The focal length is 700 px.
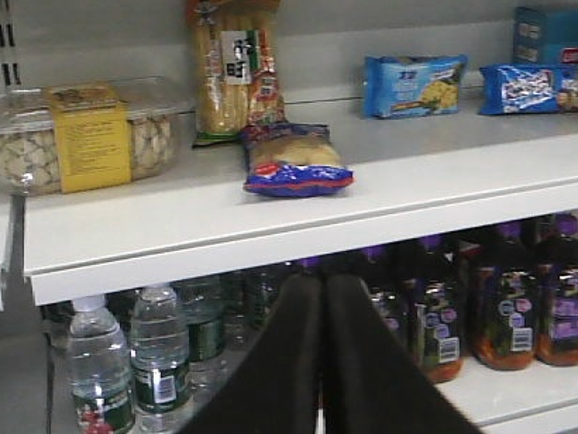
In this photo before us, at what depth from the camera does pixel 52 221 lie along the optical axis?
0.687 meters

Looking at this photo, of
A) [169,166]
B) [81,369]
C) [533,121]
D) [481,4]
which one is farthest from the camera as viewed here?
[481,4]

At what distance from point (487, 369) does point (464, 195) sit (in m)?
0.311

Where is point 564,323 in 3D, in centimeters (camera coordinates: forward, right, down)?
(91.5, 35.8, 13.8)

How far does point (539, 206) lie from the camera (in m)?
0.764

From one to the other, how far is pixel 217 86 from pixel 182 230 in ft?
0.940

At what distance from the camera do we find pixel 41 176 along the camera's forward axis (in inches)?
29.64

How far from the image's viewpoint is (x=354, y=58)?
1027mm

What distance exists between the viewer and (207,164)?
2.758ft

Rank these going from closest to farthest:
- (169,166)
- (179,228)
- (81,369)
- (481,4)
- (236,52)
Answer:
1. (179,228)
2. (81,369)
3. (169,166)
4. (236,52)
5. (481,4)

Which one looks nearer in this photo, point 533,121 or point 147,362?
point 147,362

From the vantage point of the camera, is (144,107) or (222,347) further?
(222,347)

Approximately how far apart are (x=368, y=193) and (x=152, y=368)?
0.301 meters

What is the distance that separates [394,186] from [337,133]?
0.709 ft

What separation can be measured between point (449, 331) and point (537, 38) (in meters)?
0.458

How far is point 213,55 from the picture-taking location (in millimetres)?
891

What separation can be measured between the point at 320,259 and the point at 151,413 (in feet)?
0.870

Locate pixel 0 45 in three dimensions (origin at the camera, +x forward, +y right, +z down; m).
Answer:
(0.880, -0.358, -0.214)

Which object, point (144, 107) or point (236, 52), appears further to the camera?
point (236, 52)

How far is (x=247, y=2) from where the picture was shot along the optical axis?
0.905 meters

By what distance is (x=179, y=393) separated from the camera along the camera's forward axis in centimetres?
81.6

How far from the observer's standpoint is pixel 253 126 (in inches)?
35.23

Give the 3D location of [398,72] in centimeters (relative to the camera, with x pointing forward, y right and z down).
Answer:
(96.2, 15.3, -20.2)
